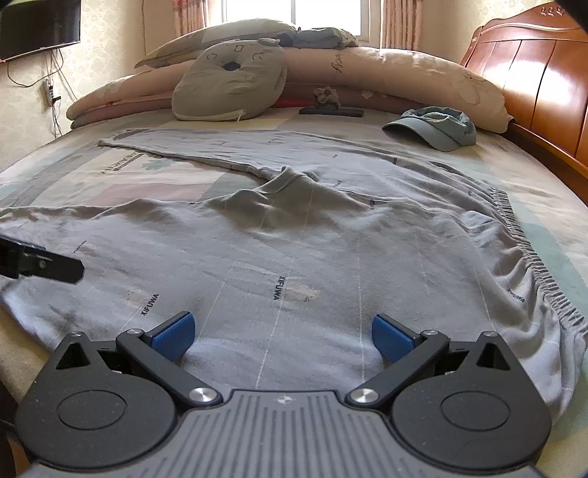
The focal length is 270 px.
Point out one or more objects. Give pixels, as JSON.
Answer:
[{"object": "bed", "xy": [544, 206]}]

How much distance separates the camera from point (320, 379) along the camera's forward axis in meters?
0.12

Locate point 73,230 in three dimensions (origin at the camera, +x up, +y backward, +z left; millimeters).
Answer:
(25, -232, 231)

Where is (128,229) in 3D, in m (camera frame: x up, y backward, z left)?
(0.022, -0.224, 0.146)

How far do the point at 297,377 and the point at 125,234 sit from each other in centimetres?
19.5

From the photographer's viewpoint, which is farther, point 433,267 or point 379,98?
point 379,98

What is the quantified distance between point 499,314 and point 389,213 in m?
0.13

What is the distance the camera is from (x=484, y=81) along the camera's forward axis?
0.59 meters

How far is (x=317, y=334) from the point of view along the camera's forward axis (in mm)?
144

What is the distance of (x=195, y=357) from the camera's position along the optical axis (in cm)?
13.2

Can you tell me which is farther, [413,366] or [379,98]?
[379,98]

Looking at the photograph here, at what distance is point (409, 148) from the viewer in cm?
41.8

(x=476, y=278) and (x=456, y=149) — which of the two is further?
(x=456, y=149)

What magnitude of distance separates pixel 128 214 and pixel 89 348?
217mm

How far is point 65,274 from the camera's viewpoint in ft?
0.45

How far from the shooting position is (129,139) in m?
0.53

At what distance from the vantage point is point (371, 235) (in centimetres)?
20.9

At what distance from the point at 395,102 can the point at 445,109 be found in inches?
8.11
